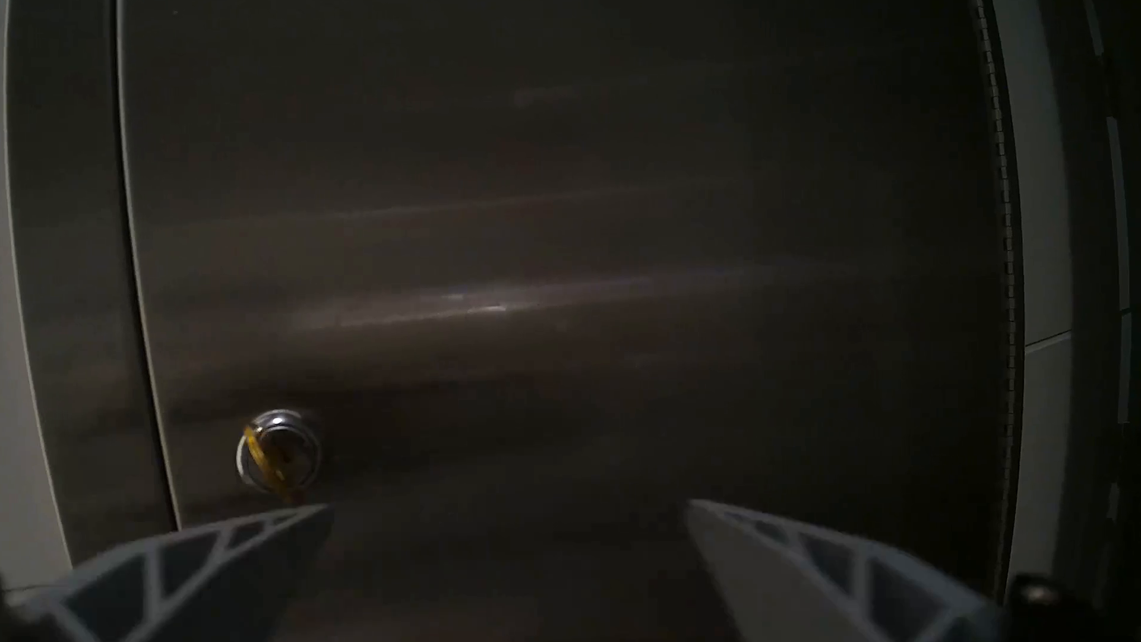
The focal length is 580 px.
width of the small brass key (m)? About 0.020 meters.
